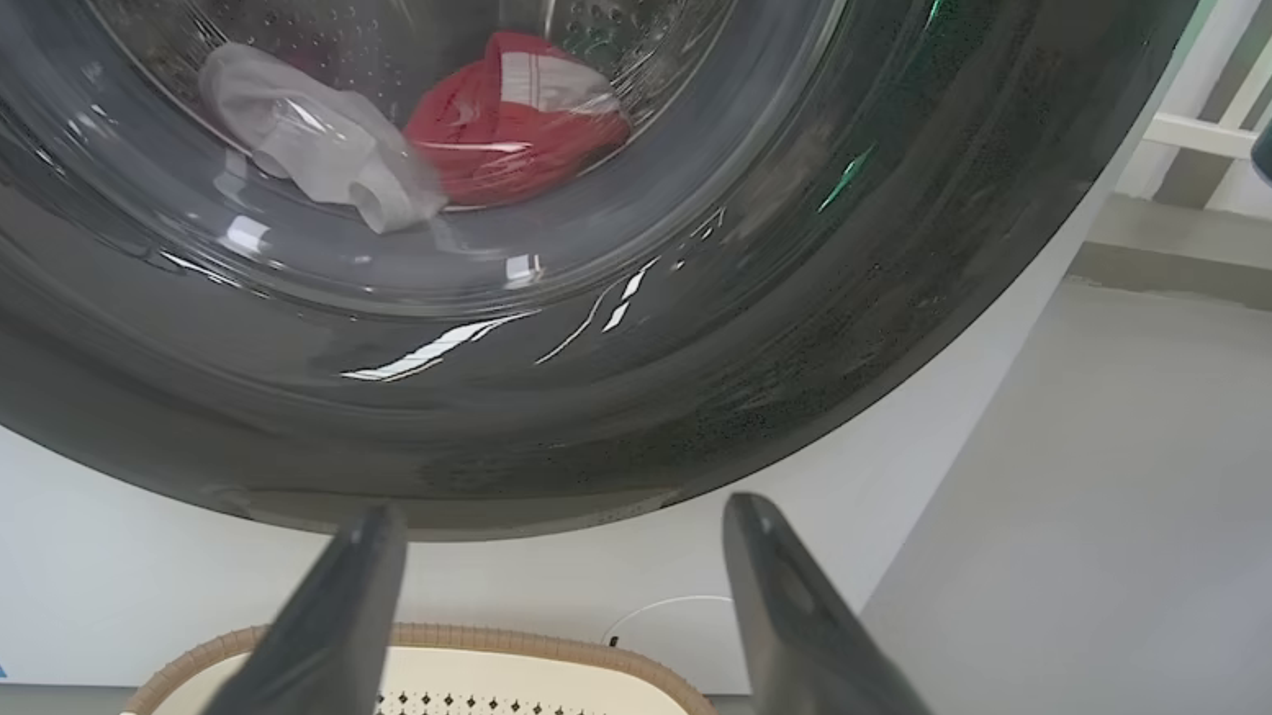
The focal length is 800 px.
Operator: Judging by the image, how wide do you think the white garment at 318,139 is?
Robot: ~4.3 cm.
Operator: Quick question, how long is the white garment at 318,139?
Robot: ~10.7 cm.
Operator: Give your best guess for how wide the red garment at 514,123 is.
Robot: ~8.1 cm.
